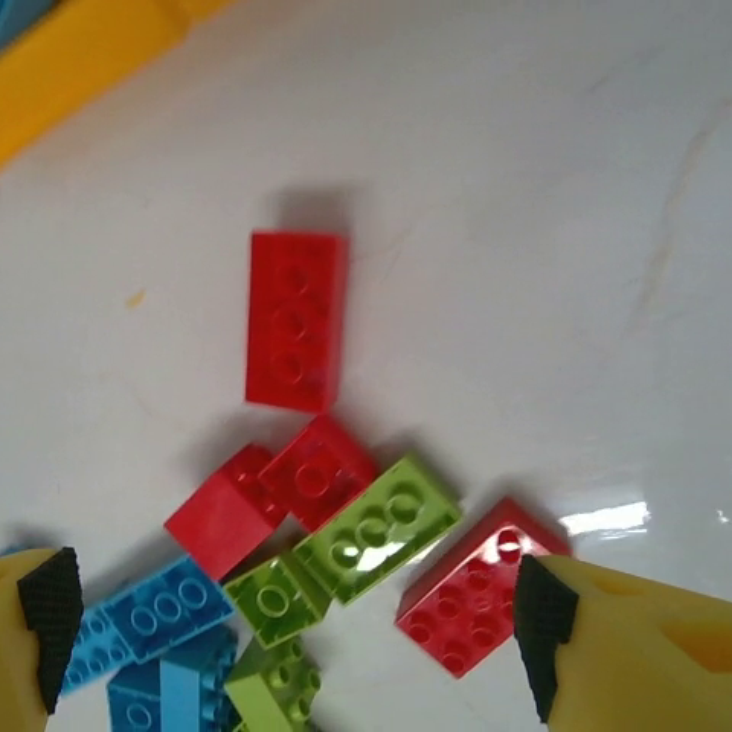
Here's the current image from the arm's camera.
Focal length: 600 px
Would panning the wrist camera slightly left bring the orange bin located at (49, 77) nearer the image centre?
A) no
B) yes
B
Starting from the centre of the picture, which direction leads away from the orange bin located at (49, 77), right or left?
A) left
B) right
B
